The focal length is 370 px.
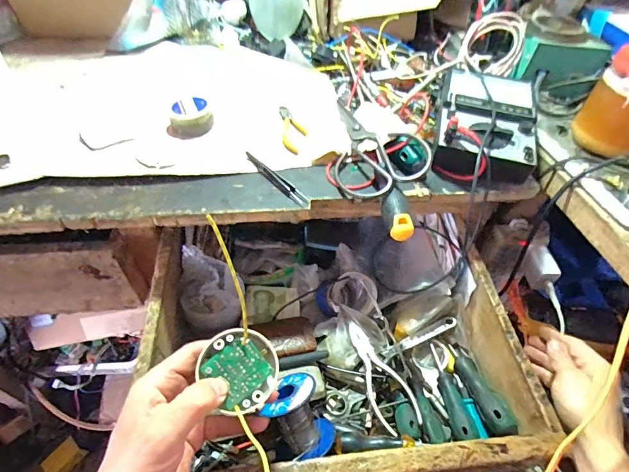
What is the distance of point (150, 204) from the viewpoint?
37.6 centimetres

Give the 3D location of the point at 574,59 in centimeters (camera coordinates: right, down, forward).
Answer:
(36.8, -24.9, 51.8)

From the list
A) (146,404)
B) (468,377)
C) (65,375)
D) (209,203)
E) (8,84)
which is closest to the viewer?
(146,404)

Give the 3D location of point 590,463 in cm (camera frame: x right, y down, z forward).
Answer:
(26.0, 21.4, 34.5)

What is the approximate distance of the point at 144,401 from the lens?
269 mm

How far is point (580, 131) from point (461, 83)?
0.16 meters

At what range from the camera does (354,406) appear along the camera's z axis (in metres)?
0.43

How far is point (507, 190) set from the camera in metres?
0.42

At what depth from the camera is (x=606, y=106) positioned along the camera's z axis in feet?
1.42

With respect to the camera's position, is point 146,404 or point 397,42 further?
point 397,42

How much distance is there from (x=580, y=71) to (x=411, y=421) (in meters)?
0.53

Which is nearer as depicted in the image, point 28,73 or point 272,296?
point 272,296

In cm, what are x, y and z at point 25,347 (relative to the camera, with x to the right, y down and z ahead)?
(-64.3, 24.9, 81.6)

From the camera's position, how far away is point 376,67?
1.806ft

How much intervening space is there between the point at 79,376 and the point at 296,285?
2.021 ft

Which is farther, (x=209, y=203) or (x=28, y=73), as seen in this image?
(x=28, y=73)

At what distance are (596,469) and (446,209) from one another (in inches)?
11.88

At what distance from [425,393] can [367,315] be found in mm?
112

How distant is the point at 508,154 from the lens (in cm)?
40.1

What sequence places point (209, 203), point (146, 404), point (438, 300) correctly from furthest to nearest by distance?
point (438, 300) > point (209, 203) > point (146, 404)

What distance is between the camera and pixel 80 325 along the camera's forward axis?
29.33 inches

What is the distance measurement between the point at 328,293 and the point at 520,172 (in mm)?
271

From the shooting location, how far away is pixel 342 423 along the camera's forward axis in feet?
1.35
